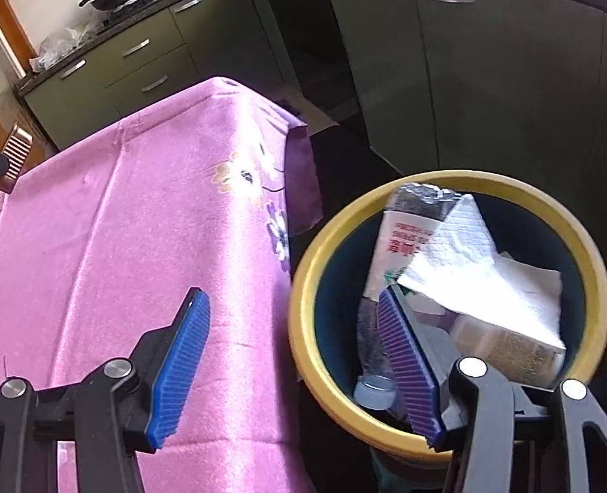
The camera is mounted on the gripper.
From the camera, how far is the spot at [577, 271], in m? Approx. 0.229 m.
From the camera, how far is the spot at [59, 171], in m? Approx. 0.453 m.
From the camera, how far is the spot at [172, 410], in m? Approx. 0.079 m.
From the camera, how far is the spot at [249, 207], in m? Approx. 0.303 m.
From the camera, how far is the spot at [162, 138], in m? Approx. 0.416 m.
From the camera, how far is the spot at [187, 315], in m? Approx. 0.106 m.
